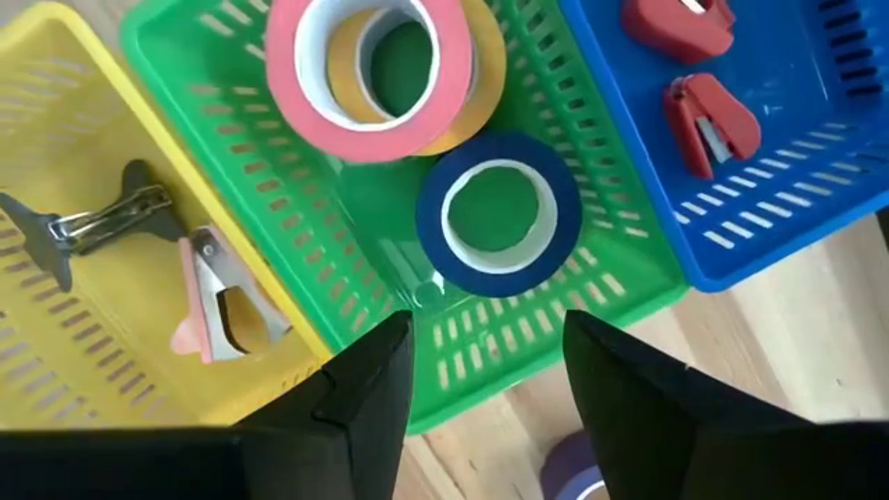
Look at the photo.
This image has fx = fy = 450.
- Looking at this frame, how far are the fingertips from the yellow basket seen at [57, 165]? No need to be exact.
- 19 centimetres
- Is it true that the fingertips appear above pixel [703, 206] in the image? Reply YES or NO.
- NO
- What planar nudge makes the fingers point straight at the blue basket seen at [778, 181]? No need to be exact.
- right: 11 centimetres / up: 2 centimetres
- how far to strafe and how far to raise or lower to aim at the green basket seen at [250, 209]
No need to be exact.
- left: 7 centimetres / up: 2 centimetres
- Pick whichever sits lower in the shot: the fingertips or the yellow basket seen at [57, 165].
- the fingertips
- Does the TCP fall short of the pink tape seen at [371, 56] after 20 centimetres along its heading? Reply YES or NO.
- NO
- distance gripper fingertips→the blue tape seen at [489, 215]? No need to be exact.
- 9 centimetres
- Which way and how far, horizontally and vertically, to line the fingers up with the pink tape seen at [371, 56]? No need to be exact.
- left: 4 centimetres / up: 6 centimetres
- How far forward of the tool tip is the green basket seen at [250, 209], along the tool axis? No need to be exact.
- 4 centimetres
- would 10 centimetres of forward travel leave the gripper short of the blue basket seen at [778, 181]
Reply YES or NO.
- NO
